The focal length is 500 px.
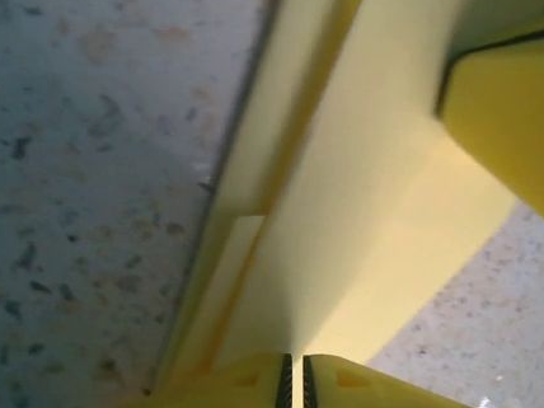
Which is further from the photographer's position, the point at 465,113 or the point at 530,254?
the point at 530,254

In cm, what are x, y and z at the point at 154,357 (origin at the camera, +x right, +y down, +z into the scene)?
(-1.9, 2.5, 8.1)

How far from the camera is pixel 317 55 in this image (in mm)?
74

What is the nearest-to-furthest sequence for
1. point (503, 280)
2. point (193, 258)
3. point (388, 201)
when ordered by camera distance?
point (193, 258) < point (388, 201) < point (503, 280)

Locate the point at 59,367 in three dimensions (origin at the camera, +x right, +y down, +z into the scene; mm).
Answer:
(-30, 23, 71)

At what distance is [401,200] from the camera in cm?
10.2

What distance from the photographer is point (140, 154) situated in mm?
65

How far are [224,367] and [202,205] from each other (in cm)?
2.8

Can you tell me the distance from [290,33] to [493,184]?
77 millimetres

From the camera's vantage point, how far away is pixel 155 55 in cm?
6.1

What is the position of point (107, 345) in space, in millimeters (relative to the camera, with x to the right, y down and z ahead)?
(-24, 21, 75)

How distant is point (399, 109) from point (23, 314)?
6.9 cm

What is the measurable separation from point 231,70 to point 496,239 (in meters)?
0.101

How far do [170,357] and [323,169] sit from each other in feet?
0.133

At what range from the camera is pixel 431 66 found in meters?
0.090

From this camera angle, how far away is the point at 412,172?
0.100m

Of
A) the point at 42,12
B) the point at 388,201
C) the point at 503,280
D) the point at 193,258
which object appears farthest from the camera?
the point at 503,280

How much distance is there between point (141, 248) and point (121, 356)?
1.9 cm

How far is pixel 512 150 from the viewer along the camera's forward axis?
8.3 centimetres

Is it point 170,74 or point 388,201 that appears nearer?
point 170,74

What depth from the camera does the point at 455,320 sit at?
0.143m

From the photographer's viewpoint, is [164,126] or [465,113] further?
[465,113]

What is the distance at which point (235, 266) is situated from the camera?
3.26 inches
